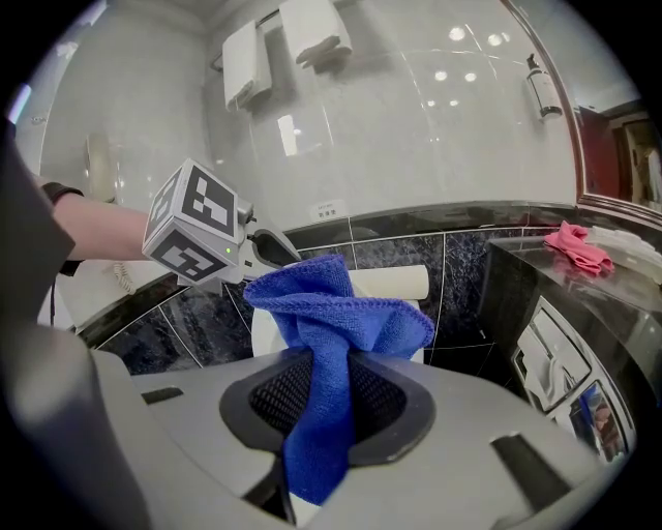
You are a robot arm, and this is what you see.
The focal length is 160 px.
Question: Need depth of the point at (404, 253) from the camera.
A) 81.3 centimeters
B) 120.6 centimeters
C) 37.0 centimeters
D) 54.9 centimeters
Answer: C

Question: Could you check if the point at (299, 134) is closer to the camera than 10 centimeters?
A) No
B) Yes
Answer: A

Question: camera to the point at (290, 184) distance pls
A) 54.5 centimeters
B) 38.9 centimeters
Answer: B

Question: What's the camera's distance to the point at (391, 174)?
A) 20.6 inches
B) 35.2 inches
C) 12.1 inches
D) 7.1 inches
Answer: C

